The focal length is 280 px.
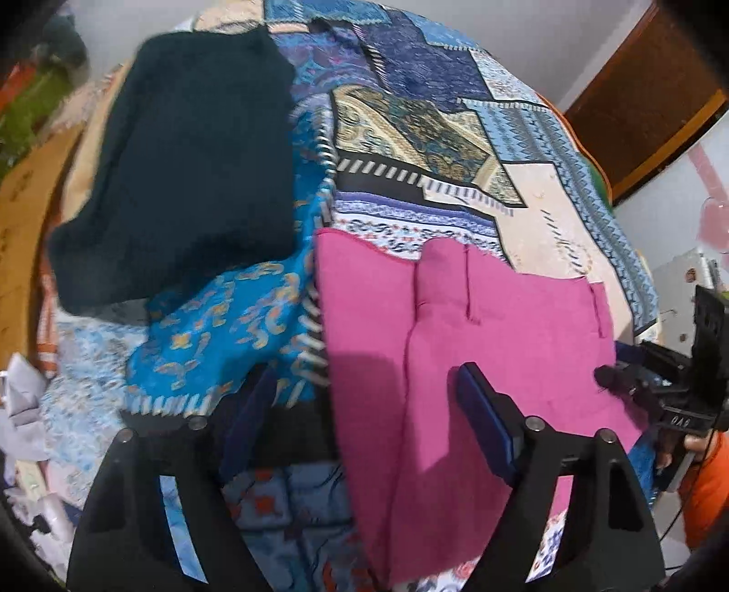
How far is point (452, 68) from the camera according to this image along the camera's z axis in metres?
0.357

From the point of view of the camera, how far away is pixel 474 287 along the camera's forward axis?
149 mm

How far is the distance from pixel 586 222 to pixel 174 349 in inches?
18.66

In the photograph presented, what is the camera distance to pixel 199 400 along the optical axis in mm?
128

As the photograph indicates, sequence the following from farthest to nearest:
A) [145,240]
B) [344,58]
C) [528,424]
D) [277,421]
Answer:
[344,58] > [145,240] > [277,421] > [528,424]

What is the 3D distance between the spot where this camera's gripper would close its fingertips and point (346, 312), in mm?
27

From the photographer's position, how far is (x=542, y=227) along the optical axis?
10.89 inches

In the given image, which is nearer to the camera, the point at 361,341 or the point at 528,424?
the point at 528,424

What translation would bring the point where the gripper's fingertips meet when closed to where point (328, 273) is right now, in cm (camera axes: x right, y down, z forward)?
(-1.8, -4.4, 0.9)

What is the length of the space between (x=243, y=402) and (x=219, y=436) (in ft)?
0.058

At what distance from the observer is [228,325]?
14.7 centimetres

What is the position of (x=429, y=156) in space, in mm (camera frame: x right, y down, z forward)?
(62, -131, 242)

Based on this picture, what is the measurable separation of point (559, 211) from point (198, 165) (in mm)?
393

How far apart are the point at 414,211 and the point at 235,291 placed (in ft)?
0.477

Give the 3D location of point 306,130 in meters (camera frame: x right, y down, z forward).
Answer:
(-0.051, -0.140, 0.209)

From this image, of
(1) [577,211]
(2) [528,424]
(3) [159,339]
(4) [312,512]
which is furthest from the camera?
(1) [577,211]

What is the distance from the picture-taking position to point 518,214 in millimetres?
283

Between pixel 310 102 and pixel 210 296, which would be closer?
pixel 210 296

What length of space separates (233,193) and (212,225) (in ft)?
0.079

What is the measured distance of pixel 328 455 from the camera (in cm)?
10.9

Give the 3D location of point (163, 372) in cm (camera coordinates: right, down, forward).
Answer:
(-13.6, 5.4, 14.6)

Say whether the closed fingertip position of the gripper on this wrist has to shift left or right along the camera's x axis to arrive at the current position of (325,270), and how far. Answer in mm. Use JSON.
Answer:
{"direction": "left", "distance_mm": 20}

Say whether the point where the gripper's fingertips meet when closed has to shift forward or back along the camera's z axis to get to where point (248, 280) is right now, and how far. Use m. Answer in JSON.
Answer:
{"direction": "forward", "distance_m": 0.035}

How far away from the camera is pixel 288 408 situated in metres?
0.119

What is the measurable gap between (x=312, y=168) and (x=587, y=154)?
1.593 ft

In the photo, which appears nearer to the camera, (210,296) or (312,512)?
(312,512)

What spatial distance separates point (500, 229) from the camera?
253 millimetres
